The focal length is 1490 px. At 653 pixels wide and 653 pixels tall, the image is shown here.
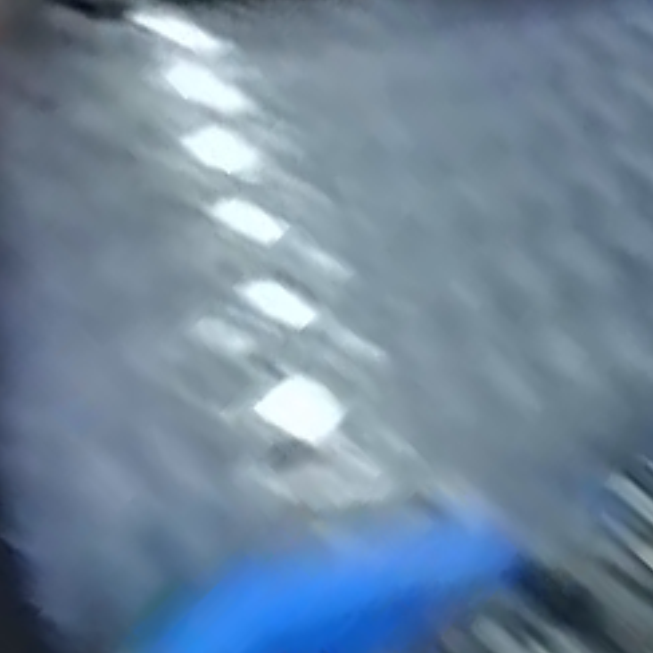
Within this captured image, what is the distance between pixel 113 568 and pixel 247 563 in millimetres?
38

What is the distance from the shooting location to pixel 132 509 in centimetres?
42.3

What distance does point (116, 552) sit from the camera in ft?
1.39

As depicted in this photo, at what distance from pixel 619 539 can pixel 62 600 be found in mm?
156

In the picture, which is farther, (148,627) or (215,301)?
(215,301)

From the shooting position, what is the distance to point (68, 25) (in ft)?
2.12

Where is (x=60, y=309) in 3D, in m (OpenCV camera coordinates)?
(-0.079, -0.005, 0.460)

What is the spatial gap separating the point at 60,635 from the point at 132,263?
0.406ft

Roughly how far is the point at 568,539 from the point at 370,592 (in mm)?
56

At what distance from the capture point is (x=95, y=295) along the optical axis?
0.47 m

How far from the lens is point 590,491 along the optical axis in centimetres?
41.4

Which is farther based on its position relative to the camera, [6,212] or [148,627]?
[6,212]

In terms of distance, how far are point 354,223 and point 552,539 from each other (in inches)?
5.83

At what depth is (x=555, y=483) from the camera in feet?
1.37

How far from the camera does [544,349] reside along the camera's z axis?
45.2 cm

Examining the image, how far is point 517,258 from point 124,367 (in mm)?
130

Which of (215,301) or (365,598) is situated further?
(215,301)

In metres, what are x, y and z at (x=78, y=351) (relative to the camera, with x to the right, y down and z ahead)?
(-0.071, 0.008, 0.444)

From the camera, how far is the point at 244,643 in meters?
0.41

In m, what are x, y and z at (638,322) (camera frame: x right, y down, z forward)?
(0.096, -0.001, 0.451)

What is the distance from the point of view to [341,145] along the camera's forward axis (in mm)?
538
